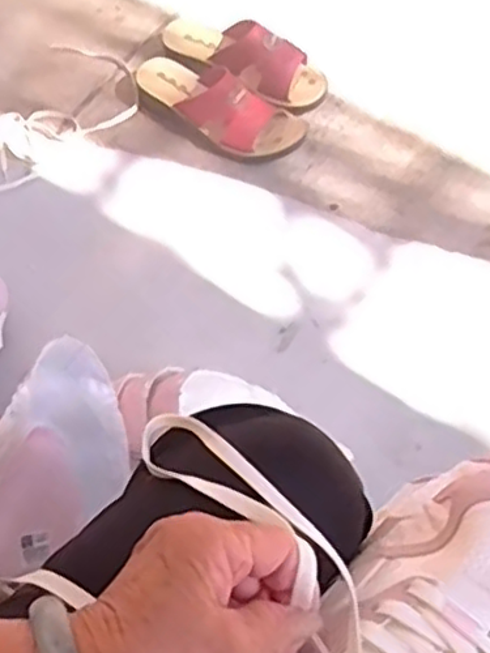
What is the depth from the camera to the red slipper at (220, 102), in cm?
94.8
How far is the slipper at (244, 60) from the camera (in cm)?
97.9
